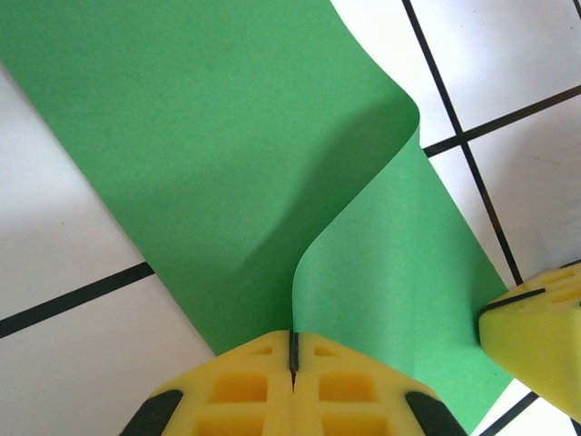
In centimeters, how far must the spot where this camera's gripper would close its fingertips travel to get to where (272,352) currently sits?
1.6

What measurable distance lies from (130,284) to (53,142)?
4.2cm

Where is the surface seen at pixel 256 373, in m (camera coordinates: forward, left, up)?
(0.070, 0.006, -0.030)

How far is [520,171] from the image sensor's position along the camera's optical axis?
0.146 metres

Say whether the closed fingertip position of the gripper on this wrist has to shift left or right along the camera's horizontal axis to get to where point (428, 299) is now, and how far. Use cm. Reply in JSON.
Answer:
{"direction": "right", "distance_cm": 4.7}

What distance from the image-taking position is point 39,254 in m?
0.088

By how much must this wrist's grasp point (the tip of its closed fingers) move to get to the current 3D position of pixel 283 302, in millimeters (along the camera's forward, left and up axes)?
(14, 3, 9)

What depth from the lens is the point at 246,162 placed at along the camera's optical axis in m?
0.108

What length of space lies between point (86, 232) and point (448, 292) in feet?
0.382

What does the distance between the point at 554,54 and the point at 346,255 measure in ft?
0.484

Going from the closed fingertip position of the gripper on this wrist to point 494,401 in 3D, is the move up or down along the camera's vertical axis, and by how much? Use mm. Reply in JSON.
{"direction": "down", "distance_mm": 32}

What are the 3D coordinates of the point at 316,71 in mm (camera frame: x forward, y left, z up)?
(120, -9, 50)

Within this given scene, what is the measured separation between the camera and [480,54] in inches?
5.76

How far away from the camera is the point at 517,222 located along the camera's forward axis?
14.2 cm

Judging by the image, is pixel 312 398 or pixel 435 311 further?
pixel 435 311

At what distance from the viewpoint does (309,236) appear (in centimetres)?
11.2

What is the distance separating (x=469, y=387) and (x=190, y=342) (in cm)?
9.9

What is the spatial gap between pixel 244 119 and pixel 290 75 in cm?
2.2

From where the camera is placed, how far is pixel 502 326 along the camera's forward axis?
0.117m

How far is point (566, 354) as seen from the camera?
0.098 meters

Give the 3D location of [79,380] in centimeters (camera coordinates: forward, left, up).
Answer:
(8.8, 5.2, -4.0)

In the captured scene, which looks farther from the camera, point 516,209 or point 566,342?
point 516,209

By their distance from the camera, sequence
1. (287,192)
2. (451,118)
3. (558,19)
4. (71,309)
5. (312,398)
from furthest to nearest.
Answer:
(558,19)
(451,118)
(287,192)
(71,309)
(312,398)

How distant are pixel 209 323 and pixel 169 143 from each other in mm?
52

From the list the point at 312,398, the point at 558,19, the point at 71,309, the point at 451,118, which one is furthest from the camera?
the point at 558,19

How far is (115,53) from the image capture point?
0.326ft

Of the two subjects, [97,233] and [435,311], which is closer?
[97,233]
